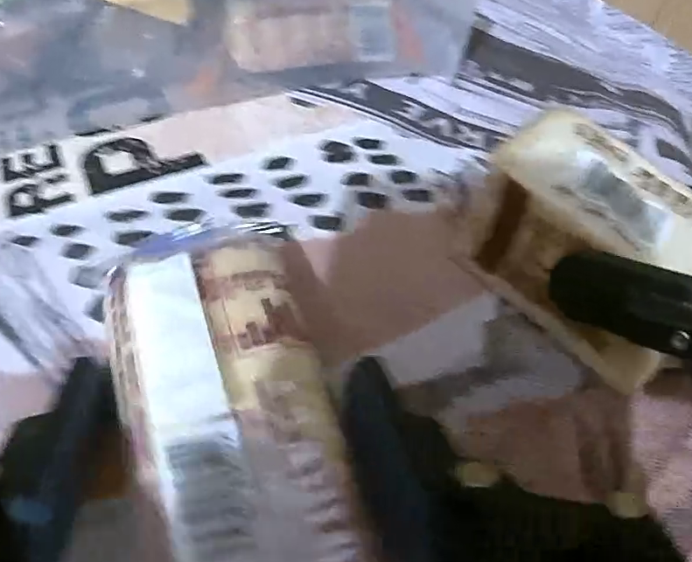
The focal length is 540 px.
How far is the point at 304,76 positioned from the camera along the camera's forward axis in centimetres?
21.1

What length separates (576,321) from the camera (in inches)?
5.14

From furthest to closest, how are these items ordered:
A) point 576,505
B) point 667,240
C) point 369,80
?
point 369,80 → point 667,240 → point 576,505

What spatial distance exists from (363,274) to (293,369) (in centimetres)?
5.7

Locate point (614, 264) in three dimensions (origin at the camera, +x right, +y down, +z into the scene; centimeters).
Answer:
(6.6, -0.3, 11.9)

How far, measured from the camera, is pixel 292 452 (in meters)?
0.093

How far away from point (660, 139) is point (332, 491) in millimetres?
228

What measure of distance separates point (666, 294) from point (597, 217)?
0.105ft

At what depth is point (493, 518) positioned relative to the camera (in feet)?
0.243

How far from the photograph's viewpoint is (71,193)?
0.158 m

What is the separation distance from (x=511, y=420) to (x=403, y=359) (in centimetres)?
3.3

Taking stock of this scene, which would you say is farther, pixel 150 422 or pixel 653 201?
pixel 653 201

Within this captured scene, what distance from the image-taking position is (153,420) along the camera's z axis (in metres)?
0.093

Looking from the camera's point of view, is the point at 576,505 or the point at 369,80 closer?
the point at 576,505

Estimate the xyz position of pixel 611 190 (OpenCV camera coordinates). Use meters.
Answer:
(0.077, -0.024, 0.140)

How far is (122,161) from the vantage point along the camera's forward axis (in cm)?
17.2

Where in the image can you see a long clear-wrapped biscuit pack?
(237,393)

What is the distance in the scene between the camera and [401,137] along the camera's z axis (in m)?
0.202
